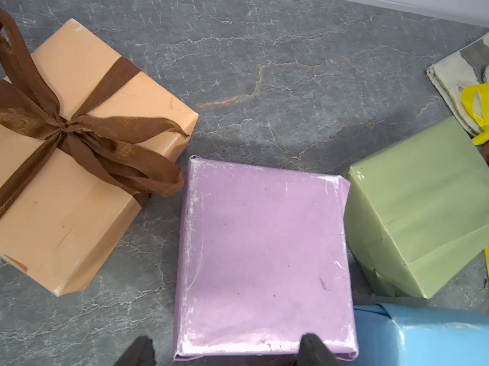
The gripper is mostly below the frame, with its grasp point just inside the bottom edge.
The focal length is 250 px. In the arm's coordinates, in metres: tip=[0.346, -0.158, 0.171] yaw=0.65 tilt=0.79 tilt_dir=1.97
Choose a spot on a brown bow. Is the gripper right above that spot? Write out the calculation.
Brown bow: pixel (99, 142)
Spot straight below the gripper: (194, 325)
Gap right in the picture ≈ -0.073 m
Gap up in the picture ≈ 0.122 m
Picture right, in the arm's axes = (cos(yaw), sin(yaw)) = (cos(0.65), sin(0.65)) = (0.796, 0.605)
Picture up, in the arm's axes = (-sin(yaw), cos(yaw)) = (-0.605, 0.796)
Move = gap right × picture right + gap up × picture up = -0.073 × (0.796, 0.605) + 0.122 × (-0.605, 0.796) = (-0.132, 0.053) m
New position = tip + move = (0.346, -0.158) + (-0.132, 0.053) = (0.214, -0.105) m
Distance to move = √((-0.132)² + 0.053²) = 0.142 m
Lined up (within 0.02 m)? 0.142 ≥ 0.02, so no
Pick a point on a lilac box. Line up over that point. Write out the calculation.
Lilac box: pixel (264, 285)
Spot straight below the gripper: (194, 325)
Gap right in the picture ≈ 0.050 m
Gap up in the picture ≈ 0.022 m
Picture right, in the arm's axes = (cos(yaw), sin(yaw)) = (cos(0.65), sin(0.65)) = (0.796, 0.605)
Picture up, in the arm's axes = (-sin(yaw), cos(yaw)) = (-0.605, 0.796)
Move = gap right × picture right + gap up × picture up = 0.050 × (0.796, 0.605) + 0.022 × (-0.605, 0.796) = (0.026, 0.048) m
New position = tip + move = (0.346, -0.158) + (0.026, 0.048) = (0.372, -0.110) m
Distance to move = √(0.026² + 0.048²) = 0.055 m
Lined up before moving (within 0.02 m)? 0.055 ≥ 0.02, so no
